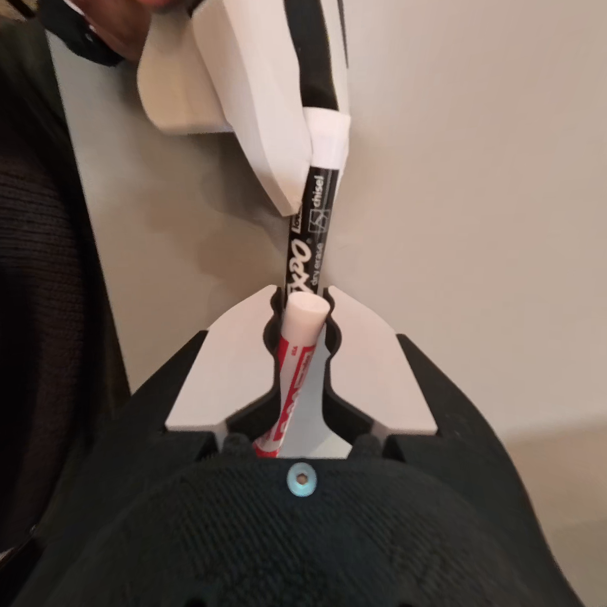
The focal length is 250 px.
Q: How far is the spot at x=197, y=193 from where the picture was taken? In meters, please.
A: ~0.155 meters
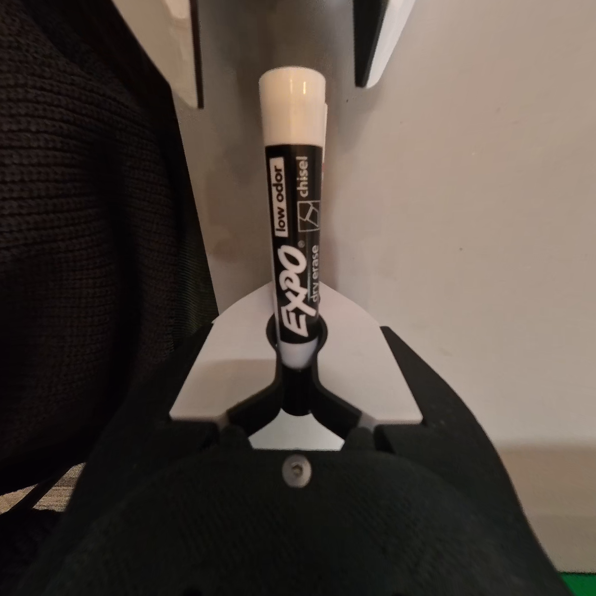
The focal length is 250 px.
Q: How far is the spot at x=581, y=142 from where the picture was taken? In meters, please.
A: ~0.120 meters
